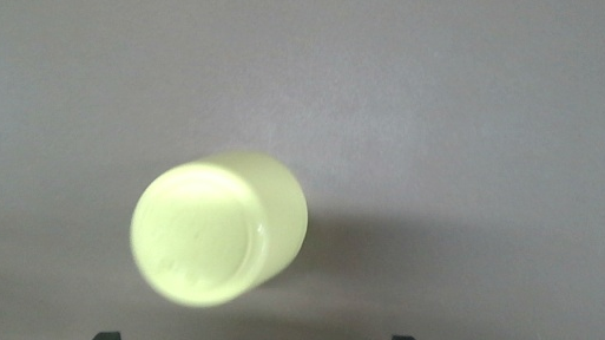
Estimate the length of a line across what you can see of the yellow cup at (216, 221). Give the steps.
Real size ≈ 5.4 cm
Endpoints: (187, 163), (250, 288)
Size in the image = √((250 - 187)² + (288 - 163)²) = 140 px
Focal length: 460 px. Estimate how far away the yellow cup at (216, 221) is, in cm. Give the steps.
Depth = focal length × real size / size in the image = 460 × 5.4 / 140 = 17.7 cm
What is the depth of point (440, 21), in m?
0.25
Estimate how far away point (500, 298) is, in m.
0.25
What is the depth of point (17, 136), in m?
0.27
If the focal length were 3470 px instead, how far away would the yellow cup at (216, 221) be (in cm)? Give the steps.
Depth = focal length × real size / size in the image = 3470 × 5.4 / 140 = 133.8 cm
